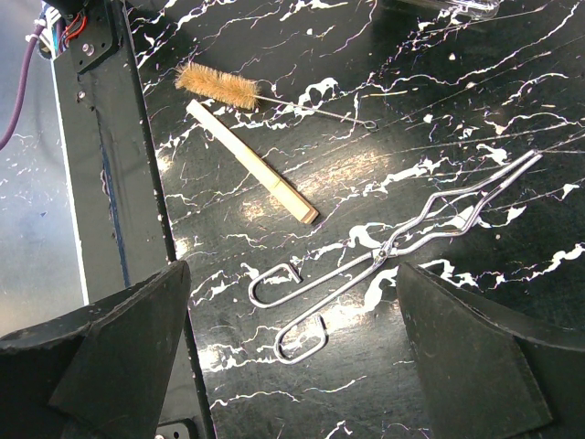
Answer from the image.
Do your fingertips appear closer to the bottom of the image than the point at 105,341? no
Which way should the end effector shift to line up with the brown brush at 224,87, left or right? left
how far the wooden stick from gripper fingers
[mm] 159
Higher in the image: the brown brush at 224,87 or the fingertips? the brown brush at 224,87
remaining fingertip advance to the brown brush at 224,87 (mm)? 224
